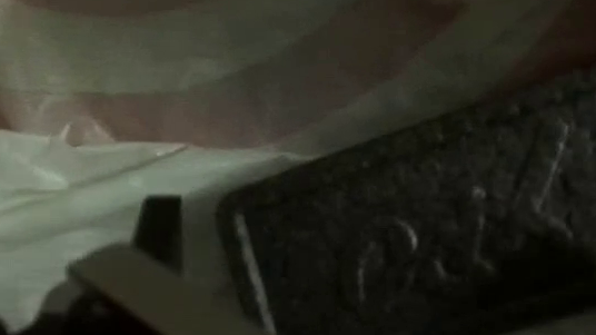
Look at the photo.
Relative to the camera, the black duster at (534, 195) sits at a depth of 18.0 centimetres.
The scene depth at the spot at (576, 80) is 17.9 centimetres.
The spot at (314, 194) sits 19.5 centimetres from the camera.
